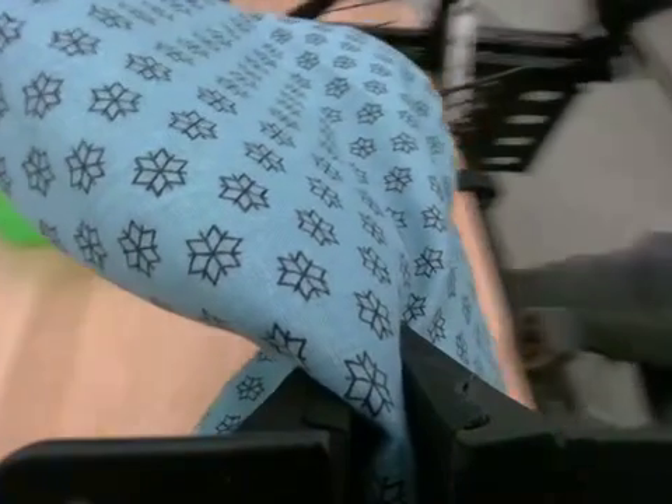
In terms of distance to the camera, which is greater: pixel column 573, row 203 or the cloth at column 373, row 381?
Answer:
pixel column 573, row 203
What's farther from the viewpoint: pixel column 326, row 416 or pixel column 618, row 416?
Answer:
pixel column 618, row 416
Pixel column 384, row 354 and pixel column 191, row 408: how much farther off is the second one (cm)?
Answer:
approximately 26.8 cm
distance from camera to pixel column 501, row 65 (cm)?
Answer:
approximately 63.5 cm
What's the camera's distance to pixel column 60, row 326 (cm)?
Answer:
approximately 36.8 cm
